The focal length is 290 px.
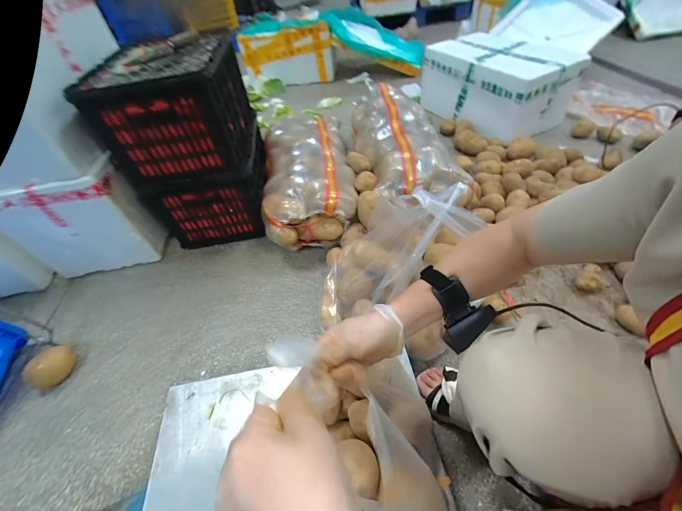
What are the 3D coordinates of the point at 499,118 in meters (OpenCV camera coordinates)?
(0.657, -0.569, 1.210)

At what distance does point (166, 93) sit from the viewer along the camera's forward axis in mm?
702

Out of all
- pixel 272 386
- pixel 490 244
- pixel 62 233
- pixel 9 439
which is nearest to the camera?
pixel 490 244

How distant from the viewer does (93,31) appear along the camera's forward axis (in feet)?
2.988

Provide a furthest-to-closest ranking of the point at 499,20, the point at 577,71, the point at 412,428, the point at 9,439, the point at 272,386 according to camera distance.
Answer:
the point at 499,20
the point at 577,71
the point at 9,439
the point at 272,386
the point at 412,428

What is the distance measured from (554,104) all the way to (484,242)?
1.229m

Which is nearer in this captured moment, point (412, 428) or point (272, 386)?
point (412, 428)

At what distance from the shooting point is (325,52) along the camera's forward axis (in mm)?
2081

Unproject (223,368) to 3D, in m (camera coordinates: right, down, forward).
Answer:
(-0.296, 0.286, 0.738)

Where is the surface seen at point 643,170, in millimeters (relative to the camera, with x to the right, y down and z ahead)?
(233, -66, 226)

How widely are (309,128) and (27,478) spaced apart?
4.002 feet

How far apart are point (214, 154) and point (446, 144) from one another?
1.002 meters

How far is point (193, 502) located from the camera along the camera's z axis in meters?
0.491

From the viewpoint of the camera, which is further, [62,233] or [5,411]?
[62,233]

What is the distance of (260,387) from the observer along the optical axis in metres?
0.579

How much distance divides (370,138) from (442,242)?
1.823ft

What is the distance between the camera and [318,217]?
0.843 metres

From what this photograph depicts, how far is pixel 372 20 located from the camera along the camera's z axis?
2.056 metres

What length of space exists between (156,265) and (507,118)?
1.457m

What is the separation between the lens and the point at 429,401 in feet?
1.959

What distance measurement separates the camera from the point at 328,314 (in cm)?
74.1

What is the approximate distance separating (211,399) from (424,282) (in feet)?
1.579
